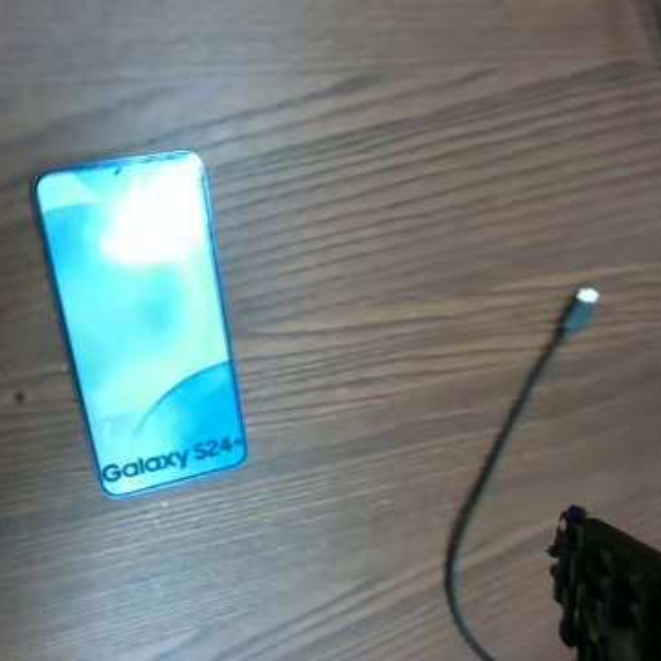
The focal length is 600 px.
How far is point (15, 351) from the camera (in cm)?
27.4
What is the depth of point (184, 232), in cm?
27.9
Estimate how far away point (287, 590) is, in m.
0.34
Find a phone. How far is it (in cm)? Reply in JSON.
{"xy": [123, 210], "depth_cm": 27.0}
